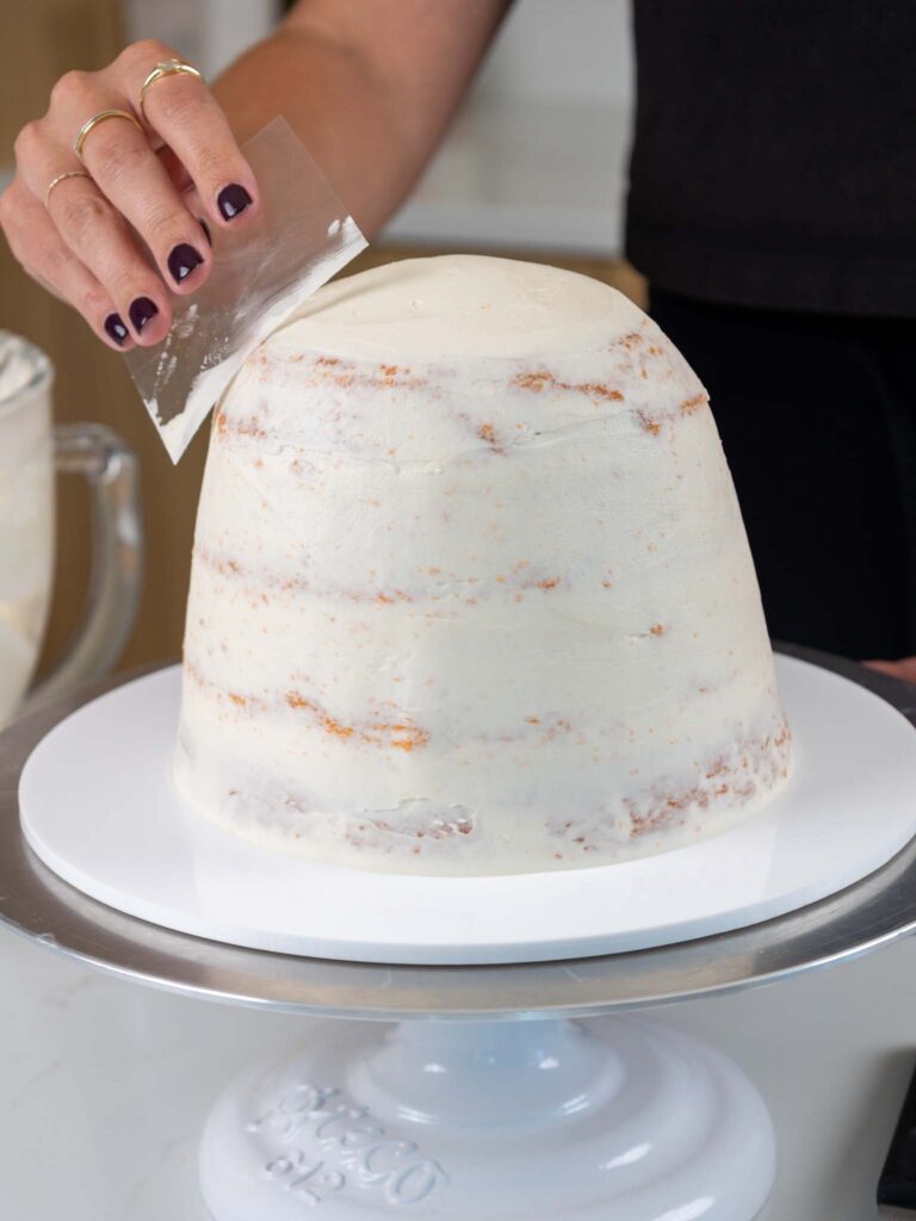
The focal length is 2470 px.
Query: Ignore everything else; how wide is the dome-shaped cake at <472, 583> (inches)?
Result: approx. 7.3 inches
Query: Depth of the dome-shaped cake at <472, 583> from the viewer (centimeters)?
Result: approx. 72.1 centimeters
